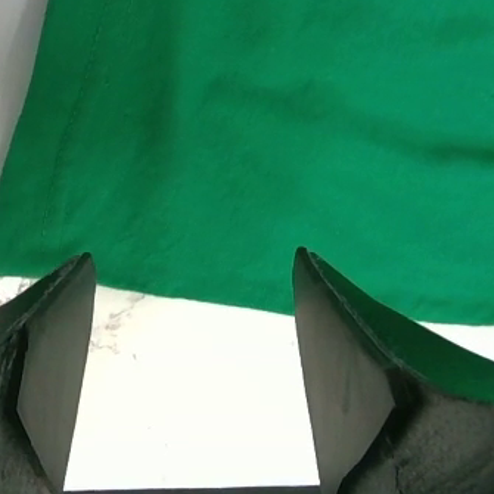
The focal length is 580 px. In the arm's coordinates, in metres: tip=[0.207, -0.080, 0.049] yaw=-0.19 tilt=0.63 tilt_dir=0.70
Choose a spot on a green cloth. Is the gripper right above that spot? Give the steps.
Green cloth: at (373, 53)
Spot straight below the gripper: (138, 209)
Gap right in the picture ≈ 0.086 m
Gap up in the picture ≈ 0.043 m
Picture right, in the arm's axes = (cos(yaw), sin(yaw)) = (cos(-0.19), sin(-0.19)) = (0.982, -0.189)
Picture up, in the arm's axes = (-sin(yaw), cos(yaw)) = (0.189, 0.982)
Move = gap right · picture right + gap up · picture up = 0.086 · (0.982, -0.189) + 0.043 · (0.189, 0.982) = (0.093, 0.026) m
Goal = tip + move = (0.207, -0.080) + (0.093, 0.026) = (0.300, -0.054) m
Length of the move = √(0.093² + 0.026²) = 0.097 m
Lined up (within 0.02 m)? 0.097 ≥ 0.02, so no
